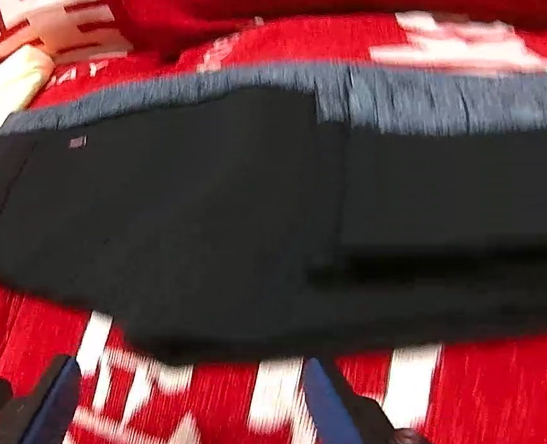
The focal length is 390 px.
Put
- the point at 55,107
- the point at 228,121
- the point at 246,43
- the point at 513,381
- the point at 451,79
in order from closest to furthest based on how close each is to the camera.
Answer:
the point at 513,381 < the point at 451,79 < the point at 228,121 < the point at 55,107 < the point at 246,43

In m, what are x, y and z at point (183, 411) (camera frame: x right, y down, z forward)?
(-0.040, 0.088, 0.164)

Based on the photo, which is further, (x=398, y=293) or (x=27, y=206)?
(x=27, y=206)

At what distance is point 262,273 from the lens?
17.3 cm

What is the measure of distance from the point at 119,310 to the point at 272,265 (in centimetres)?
7.7

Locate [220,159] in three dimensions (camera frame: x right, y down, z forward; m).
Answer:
(-0.031, -0.037, 0.229)

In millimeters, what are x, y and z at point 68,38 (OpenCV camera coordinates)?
(-262, -260, 438)

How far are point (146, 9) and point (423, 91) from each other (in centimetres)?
35.1

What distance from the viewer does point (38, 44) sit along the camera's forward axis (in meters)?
0.439

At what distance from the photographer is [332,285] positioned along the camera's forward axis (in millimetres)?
160

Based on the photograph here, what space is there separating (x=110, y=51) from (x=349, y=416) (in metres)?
0.534

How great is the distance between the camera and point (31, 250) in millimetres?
229

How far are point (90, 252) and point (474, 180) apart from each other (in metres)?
0.206

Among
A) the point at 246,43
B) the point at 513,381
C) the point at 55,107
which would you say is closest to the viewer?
the point at 513,381

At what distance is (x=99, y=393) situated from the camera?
17.7cm

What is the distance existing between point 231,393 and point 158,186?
13.2 cm

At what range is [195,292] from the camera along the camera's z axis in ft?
0.552

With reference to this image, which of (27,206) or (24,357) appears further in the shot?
(27,206)

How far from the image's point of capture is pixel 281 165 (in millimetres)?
214

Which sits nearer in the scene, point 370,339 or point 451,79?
point 370,339

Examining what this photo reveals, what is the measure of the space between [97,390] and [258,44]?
0.339 metres

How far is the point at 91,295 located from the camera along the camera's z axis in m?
0.190

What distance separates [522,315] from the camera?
0.142 metres
